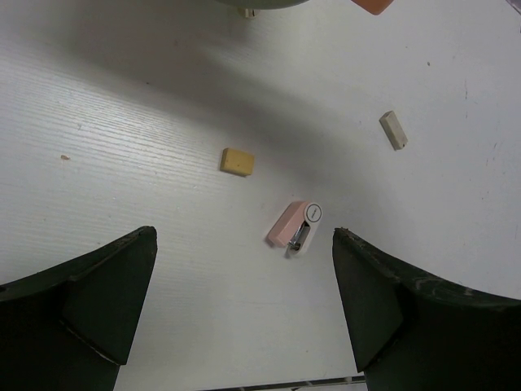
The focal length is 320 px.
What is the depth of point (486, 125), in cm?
58.9
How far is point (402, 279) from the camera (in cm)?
8.5
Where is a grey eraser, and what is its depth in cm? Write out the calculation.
Location: (393, 130)
Opposite edges: (385, 113), (402, 148)
Size in pixels = sqrt((402 - 385)^2 + (148 - 113)^2) = 39 px
Actual size: about 5.8 cm
Depth = focal length * actual size / size in pixels = 320 * 5.8 / 39 = 47.6 cm
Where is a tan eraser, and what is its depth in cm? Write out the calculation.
Location: (237, 161)
Opposite edges: (221, 158), (253, 166)
Size in pixels = sqrt((253 - 221)^2 + (166 - 158)^2) = 33 px
Actual size: about 3.5 cm
Depth = focal length * actual size / size in pixels = 320 * 3.5 / 33 = 33.9 cm
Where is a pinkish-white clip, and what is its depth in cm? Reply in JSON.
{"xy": [296, 229], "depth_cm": 35.7}
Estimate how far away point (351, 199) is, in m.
0.427
